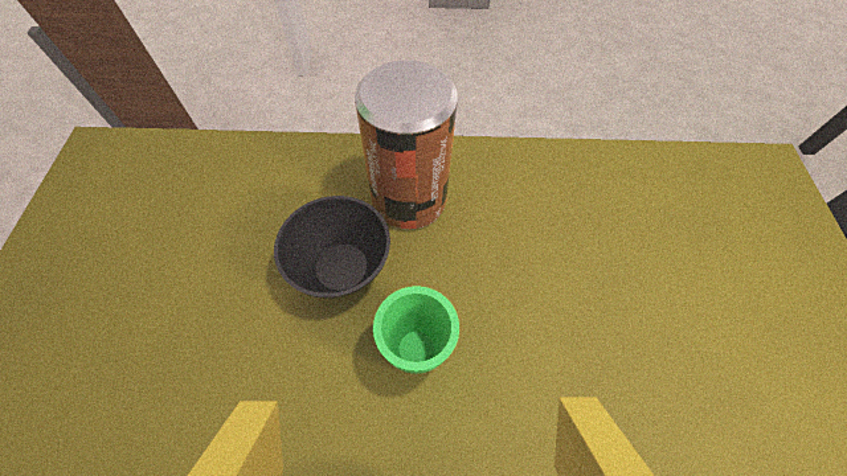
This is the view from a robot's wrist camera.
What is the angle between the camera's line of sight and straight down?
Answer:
29°.
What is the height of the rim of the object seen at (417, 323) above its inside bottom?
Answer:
0.054 meters.
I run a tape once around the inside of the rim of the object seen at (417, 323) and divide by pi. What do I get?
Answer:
0.043 meters.
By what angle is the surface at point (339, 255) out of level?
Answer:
0°.
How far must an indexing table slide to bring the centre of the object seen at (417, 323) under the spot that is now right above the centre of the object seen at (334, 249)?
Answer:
0.089 meters.
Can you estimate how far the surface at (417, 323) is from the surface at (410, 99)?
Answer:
0.153 meters.
